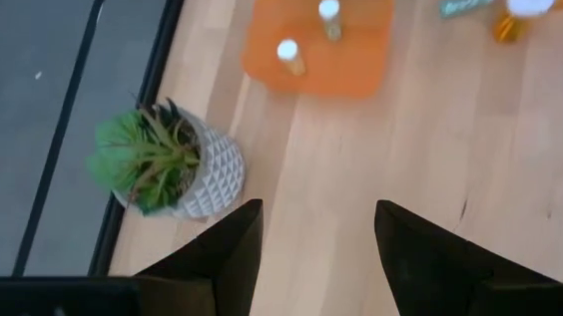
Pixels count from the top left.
Depth-wise, the point at (63, 83) or the point at (520, 3): which comes first? Use a full sentence.

When the point at (63, 83) and the point at (520, 3) are compared by distance to the camera, the closer is the point at (520, 3).

how far between the point at (132, 12) and the point at (16, 200)
[m] Reply in plain English.

Straight-line distance, the point at (132, 12) to the point at (16, 200): 1.18 m.

I want to know how far the point at (16, 200) is from the camera. [m] Use a full sentence.

The distance from the camera to the point at (16, 200) is 1.72 m.

Work out how far the point at (301, 229) is from the camera's viewpoint. [m] Use a full sentence.

The camera is separated from the point at (301, 229) by 0.44 m.

